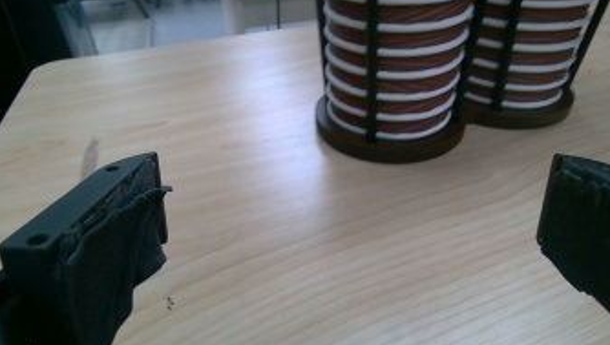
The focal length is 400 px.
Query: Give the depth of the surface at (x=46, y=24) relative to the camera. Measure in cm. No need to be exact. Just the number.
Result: 122
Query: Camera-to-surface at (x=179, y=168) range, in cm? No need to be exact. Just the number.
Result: 26
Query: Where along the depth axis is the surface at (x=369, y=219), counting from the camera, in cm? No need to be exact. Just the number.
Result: 21
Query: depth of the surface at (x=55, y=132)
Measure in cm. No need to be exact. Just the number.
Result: 31
